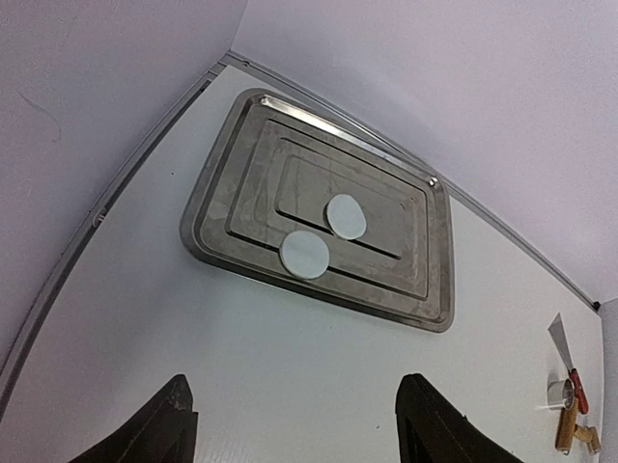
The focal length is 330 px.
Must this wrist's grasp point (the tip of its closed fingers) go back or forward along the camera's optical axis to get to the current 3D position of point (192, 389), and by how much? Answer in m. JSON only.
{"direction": "forward", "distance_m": 0.158}

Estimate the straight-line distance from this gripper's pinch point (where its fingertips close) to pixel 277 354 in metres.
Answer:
0.215

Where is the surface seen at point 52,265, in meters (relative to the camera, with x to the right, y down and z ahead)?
(-0.227, 0.037, 0.241)

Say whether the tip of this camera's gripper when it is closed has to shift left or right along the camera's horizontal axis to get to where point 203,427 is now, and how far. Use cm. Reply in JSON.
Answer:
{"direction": "left", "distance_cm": 8.5}

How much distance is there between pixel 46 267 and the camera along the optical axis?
0.760 ft

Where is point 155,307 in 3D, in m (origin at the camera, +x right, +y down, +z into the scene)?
(-0.130, 0.073, 0.270)

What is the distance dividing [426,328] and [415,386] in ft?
1.051

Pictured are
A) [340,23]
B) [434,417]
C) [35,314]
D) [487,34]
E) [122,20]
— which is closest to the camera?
[434,417]

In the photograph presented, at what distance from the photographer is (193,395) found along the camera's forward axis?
0.818ft

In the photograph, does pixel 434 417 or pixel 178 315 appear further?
pixel 178 315

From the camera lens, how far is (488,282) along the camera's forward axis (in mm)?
464

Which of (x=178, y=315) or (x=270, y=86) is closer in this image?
(x=178, y=315)

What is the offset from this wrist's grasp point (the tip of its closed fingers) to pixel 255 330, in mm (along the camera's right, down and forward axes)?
(-43, 47, 204)

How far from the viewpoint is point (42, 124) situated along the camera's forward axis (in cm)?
15.9

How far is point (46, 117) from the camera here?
159 millimetres

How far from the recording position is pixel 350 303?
347mm

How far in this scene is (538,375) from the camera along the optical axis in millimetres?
433

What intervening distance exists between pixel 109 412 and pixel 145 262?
0.464 feet

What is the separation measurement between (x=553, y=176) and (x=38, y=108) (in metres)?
0.676

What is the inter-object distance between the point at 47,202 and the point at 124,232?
0.296ft

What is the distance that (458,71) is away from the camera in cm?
39.3

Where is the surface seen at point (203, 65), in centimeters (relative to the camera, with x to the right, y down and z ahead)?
(-13.4, -22.0, 40.1)

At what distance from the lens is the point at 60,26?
12.5 cm

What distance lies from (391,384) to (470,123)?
0.394m

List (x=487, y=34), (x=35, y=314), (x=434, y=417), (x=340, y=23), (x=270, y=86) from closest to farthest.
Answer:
(x=434, y=417) < (x=35, y=314) < (x=487, y=34) < (x=340, y=23) < (x=270, y=86)

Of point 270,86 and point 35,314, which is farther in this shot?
point 270,86

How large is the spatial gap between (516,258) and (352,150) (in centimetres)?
37.9
